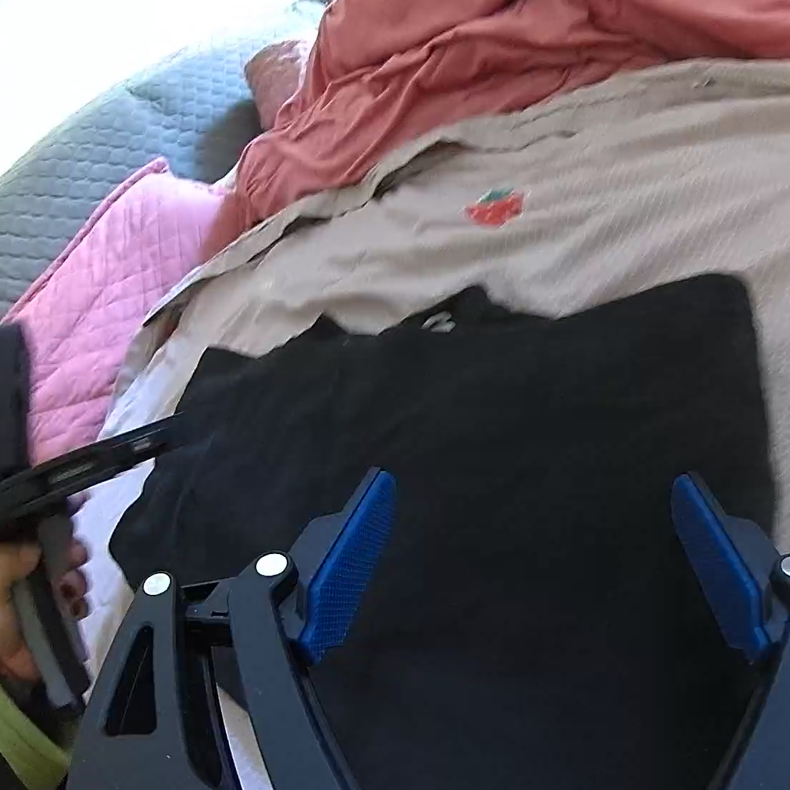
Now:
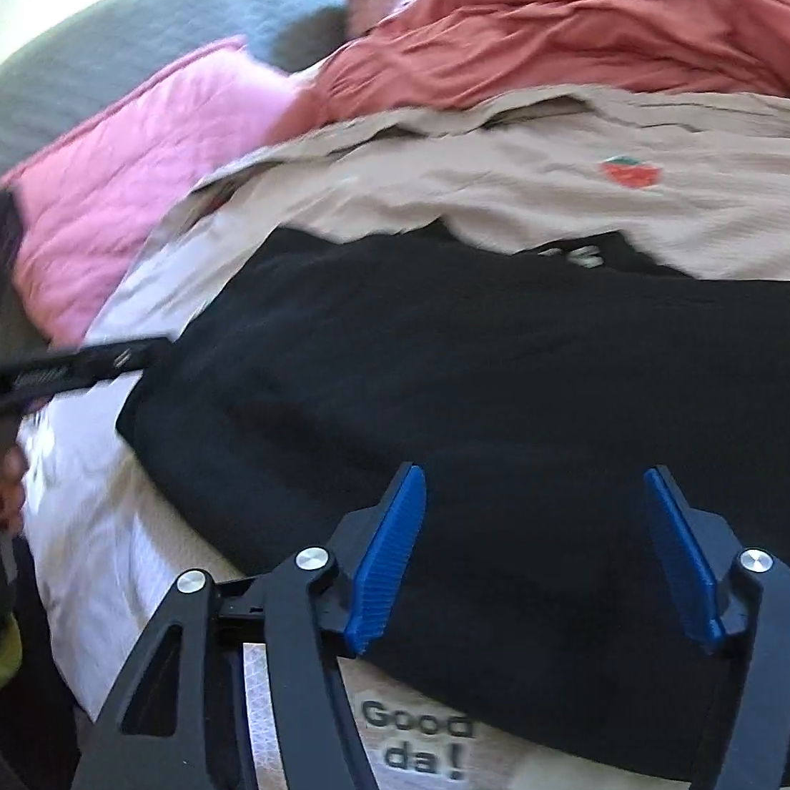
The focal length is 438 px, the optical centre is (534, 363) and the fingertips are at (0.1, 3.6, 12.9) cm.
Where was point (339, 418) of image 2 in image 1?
[242, 533]
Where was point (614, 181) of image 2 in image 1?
[479, 223]
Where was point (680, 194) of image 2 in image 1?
[545, 216]
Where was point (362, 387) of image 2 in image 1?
[257, 501]
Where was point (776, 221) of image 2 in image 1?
[651, 214]
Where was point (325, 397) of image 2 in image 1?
[234, 514]
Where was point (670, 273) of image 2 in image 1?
[524, 319]
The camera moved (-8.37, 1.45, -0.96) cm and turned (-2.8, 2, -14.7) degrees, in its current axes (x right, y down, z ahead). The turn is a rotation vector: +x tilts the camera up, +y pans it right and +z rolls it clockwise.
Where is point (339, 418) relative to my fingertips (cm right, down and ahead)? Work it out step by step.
Same point in image 1: (242, 533)
Lens distortion: too large to triangulate
Estimated depth: about 18.3 cm
Right of the camera: about -8.8 cm
Down from the camera: about 2.5 cm
From the fingertips = (right, down, depth) - fingertips = (-8.8, 2.5, 18.3) - (0.1, 3.6, 12.9) = (-8.9, -1.1, 5.4) cm
Between the fingers? no
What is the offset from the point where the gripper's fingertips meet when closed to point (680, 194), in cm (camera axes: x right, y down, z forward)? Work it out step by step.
Same point in image 1: (545, 216)
Lens distortion: too large to triangulate
Estimated depth: about 29.4 cm
Right of the camera: about 10.9 cm
Down from the camera: about -12.5 cm
From the fingertips = (right, down, depth) - fingertips = (10.9, -12.5, 29.4) - (0.1, 3.6, 12.9) = (10.8, -16.1, 16.5) cm
Between the fingers? no
